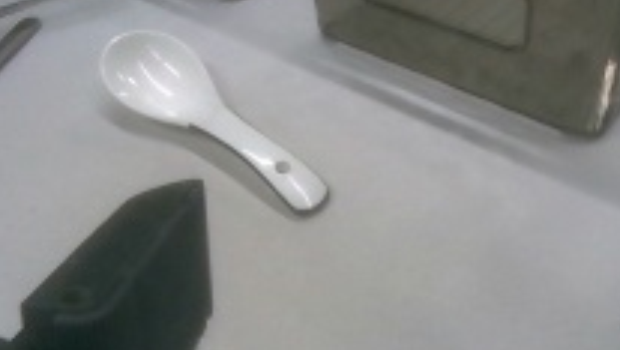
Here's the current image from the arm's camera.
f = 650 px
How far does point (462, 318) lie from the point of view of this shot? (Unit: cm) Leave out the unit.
20.6

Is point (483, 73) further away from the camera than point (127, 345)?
Yes.

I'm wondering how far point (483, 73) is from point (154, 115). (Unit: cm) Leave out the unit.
14.4

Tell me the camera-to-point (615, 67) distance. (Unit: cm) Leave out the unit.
22.9

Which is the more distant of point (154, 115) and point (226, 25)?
point (226, 25)

